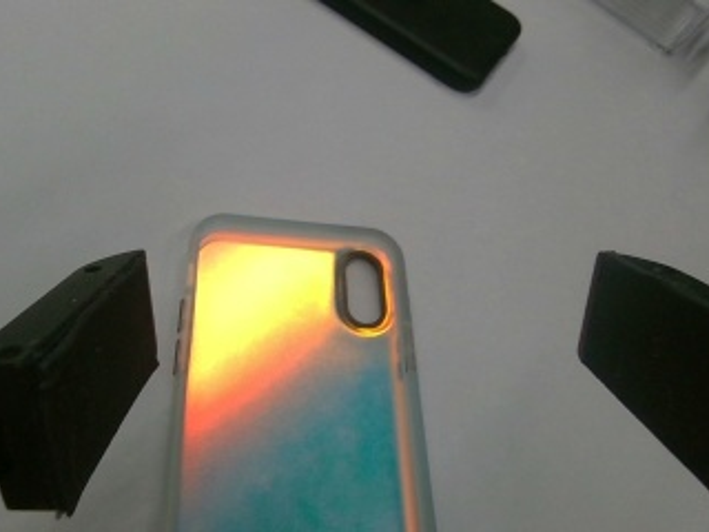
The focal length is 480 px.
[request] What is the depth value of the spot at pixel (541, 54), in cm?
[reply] 28.6 cm.
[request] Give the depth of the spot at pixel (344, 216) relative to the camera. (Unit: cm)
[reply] 18.8 cm.
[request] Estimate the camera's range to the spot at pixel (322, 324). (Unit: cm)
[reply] 16.3 cm.
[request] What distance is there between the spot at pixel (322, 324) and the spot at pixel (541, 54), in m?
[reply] 0.223 m.
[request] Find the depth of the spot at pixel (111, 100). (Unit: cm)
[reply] 18.0 cm.
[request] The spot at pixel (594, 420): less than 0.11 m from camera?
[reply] No.
